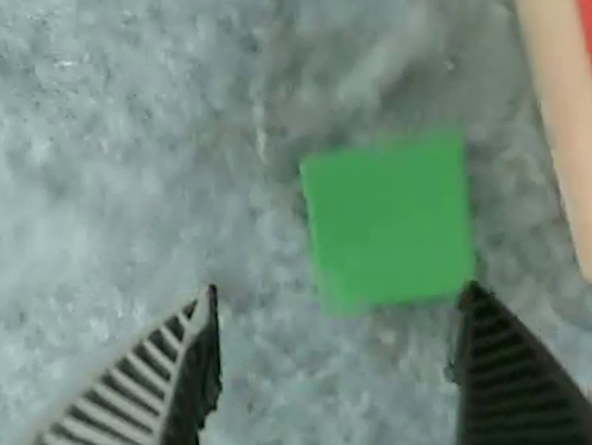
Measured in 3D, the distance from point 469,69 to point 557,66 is 1.8 centimeters.
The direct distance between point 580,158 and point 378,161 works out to 4.3 centimeters.
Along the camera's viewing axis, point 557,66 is 14.8 centimeters out.
